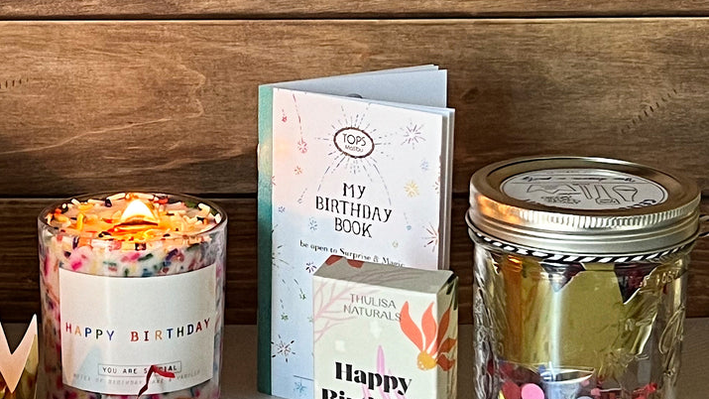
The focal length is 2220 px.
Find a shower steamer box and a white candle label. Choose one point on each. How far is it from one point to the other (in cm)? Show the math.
Shower steamer box: pixel (385, 383), depth ≈ 89.8 cm
White candle label: pixel (138, 331), depth ≈ 95.4 cm
Difference across the image ≈ 10.2 cm
Depth difference = 95.4 − 89.8 = 5.6 cm
Straight-line distance = √(difference across the image² + depth difference²) = √(10.2² + 5.6²) = 11.6 cm
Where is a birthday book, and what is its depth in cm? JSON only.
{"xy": [343, 197], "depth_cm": 99.2}
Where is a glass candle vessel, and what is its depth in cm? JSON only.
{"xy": [132, 305], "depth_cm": 95.0}
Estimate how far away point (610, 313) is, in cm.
90.3
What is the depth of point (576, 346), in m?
0.906
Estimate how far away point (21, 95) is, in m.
1.096
